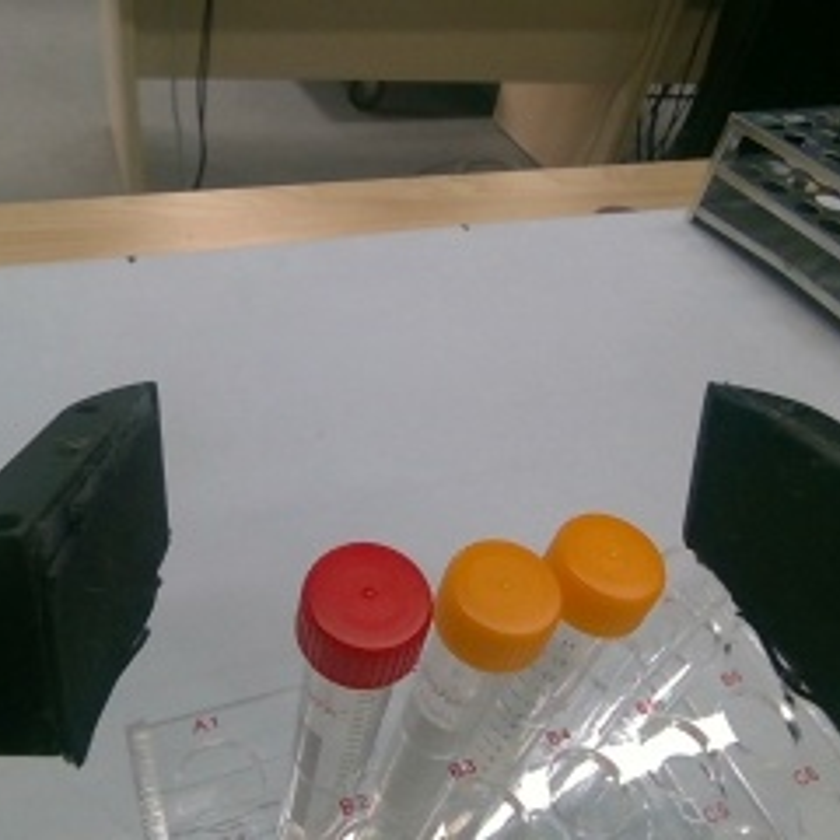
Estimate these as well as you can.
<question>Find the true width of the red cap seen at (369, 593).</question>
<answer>I'd put it at 2.0 cm.</answer>
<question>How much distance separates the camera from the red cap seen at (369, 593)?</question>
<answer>Estimated at 11.9 cm.</answer>
